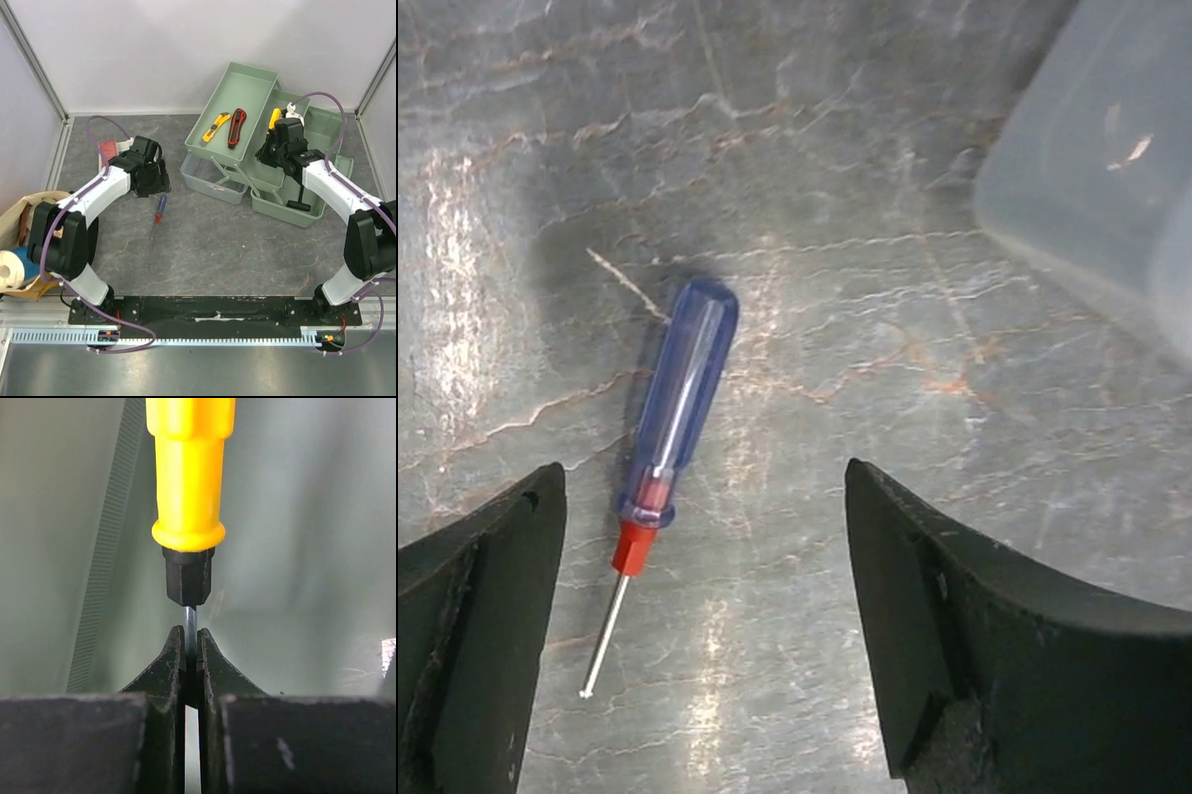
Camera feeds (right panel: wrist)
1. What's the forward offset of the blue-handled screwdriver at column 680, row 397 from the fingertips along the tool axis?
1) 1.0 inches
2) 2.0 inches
2
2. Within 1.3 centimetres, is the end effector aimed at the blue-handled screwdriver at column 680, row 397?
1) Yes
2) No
2
